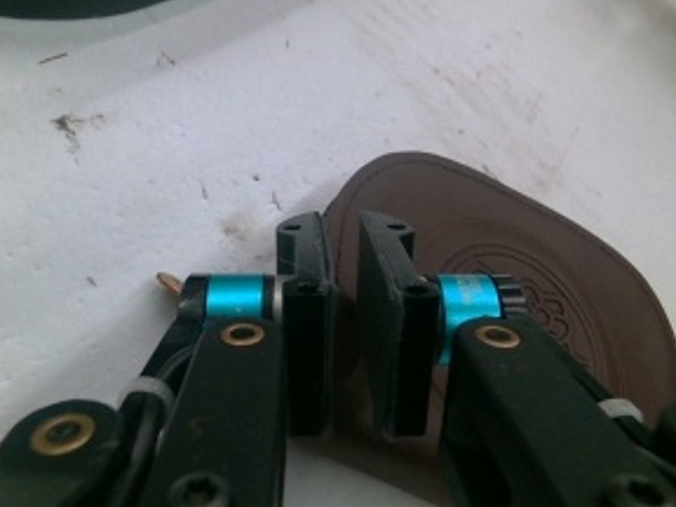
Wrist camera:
Give the depth of the spot at pixel (x=125, y=158) relative to the camera. [meters] 0.129 metres
How far from the spot at pixel (x=134, y=109) is the spot at pixel (x=550, y=379)? [meters] 0.123 metres
The spot at pixel (x=639, y=221) to the spot at pixel (x=125, y=158), how far? [meters] 0.214 metres
